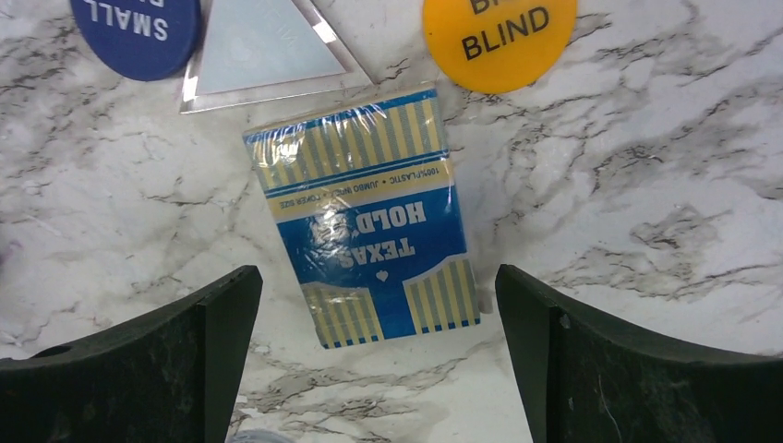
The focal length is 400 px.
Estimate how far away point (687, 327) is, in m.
0.175
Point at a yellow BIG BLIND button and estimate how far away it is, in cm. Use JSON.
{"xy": [496, 39], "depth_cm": 13.1}
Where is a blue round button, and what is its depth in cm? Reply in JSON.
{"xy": [139, 32], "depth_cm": 13.2}
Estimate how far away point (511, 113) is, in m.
0.143
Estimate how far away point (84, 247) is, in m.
0.177
